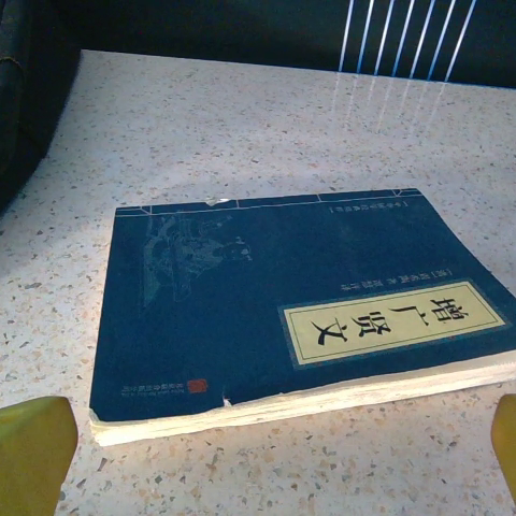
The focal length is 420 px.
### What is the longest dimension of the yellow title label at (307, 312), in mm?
94 millimeters

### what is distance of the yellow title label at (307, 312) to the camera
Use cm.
18.9 centimeters

